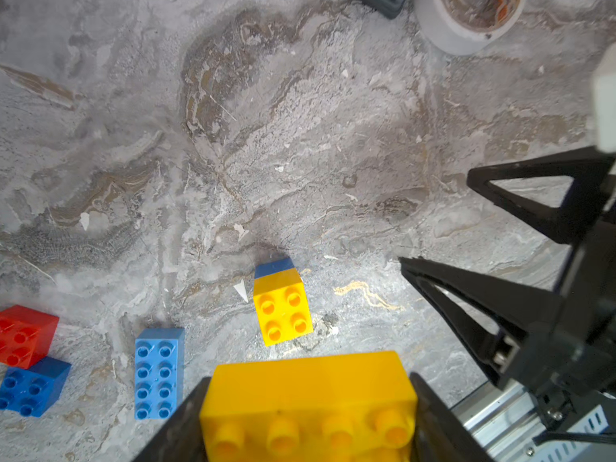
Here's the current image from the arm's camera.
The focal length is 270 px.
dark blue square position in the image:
column 31, row 387
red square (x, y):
column 19, row 335
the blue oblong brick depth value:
21.2 centimetres
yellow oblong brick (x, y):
column 308, row 407
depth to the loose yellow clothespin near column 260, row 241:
not found
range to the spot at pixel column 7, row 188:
20.1 centimetres
